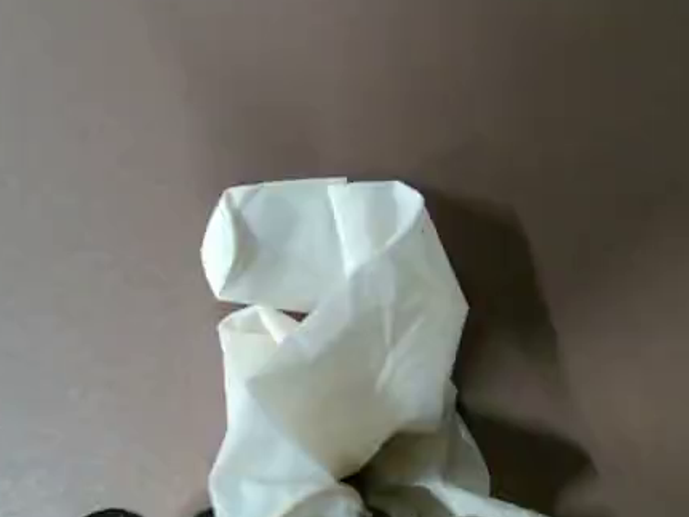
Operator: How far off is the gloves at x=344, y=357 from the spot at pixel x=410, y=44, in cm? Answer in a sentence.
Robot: The spot at pixel x=410, y=44 and the gloves at x=344, y=357 sit about 7.4 centimetres from each other.
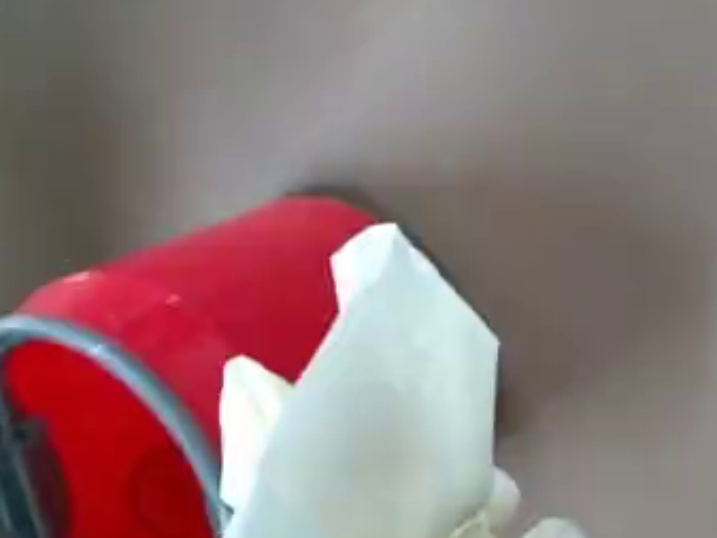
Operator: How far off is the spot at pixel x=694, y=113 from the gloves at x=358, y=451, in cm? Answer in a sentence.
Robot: The gloves at x=358, y=451 and the spot at pixel x=694, y=113 sit about 30.5 centimetres from each other.
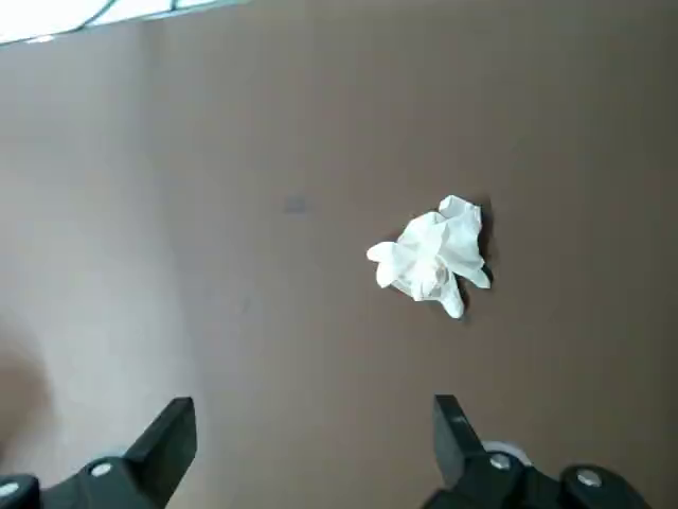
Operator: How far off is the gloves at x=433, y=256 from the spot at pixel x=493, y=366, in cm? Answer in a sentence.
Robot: The spot at pixel x=493, y=366 and the gloves at x=433, y=256 sit about 17.8 centimetres from each other.
